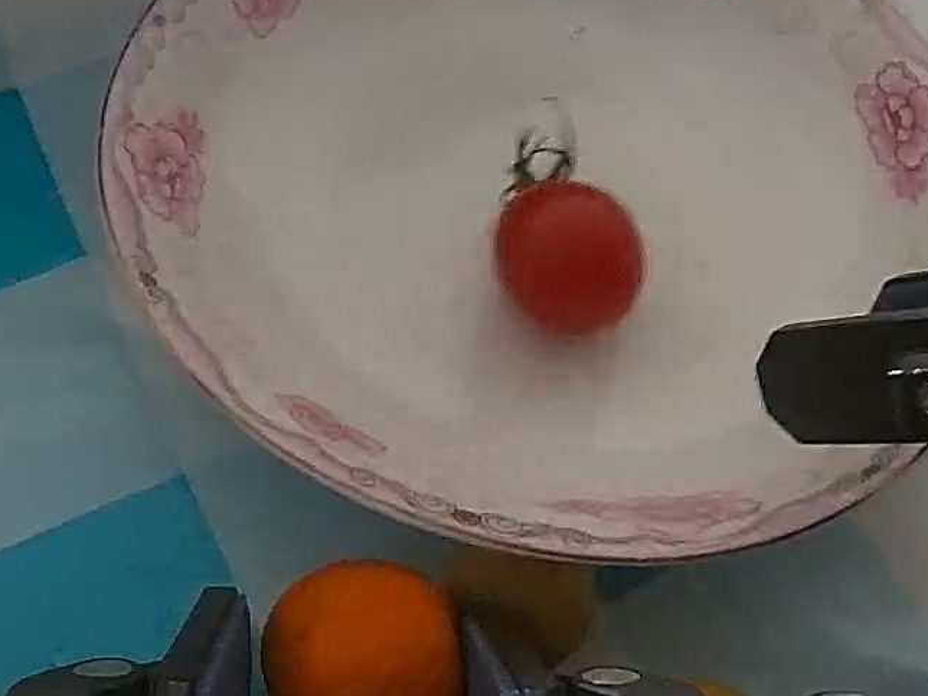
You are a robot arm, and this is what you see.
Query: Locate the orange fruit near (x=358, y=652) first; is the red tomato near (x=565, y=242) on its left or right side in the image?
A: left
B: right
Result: B: right
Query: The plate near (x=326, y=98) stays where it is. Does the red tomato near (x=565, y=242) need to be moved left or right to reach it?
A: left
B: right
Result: A: left
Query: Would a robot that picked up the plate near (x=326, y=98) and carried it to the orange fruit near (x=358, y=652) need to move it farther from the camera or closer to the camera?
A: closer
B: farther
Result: A: closer
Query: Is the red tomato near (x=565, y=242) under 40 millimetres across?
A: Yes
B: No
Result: A: Yes
